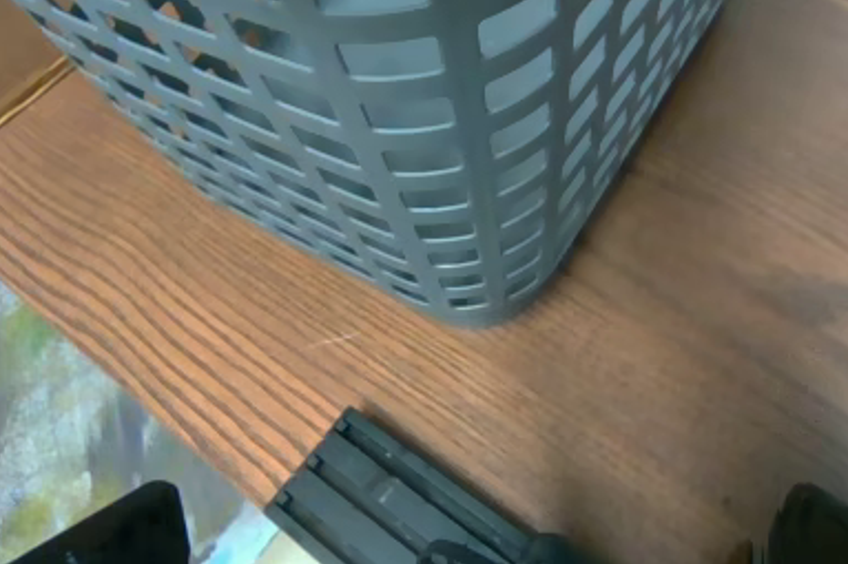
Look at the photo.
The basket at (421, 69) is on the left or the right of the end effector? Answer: left
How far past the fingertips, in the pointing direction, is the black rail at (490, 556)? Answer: 0.146 m
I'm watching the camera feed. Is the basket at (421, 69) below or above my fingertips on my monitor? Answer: above
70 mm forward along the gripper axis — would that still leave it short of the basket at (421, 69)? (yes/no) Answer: yes
